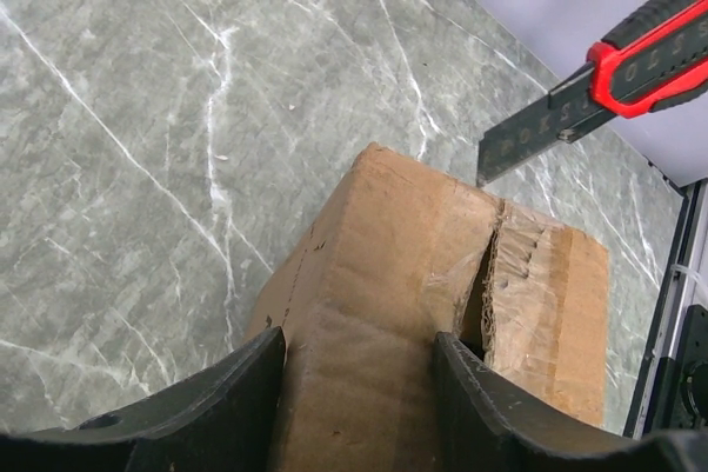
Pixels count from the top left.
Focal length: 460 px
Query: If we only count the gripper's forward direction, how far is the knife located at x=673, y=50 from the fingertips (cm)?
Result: 6.2
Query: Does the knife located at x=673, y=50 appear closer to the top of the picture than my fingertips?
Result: yes
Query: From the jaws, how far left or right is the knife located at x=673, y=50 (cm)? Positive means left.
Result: -9.5
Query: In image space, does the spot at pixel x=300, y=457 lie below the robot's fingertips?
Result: yes
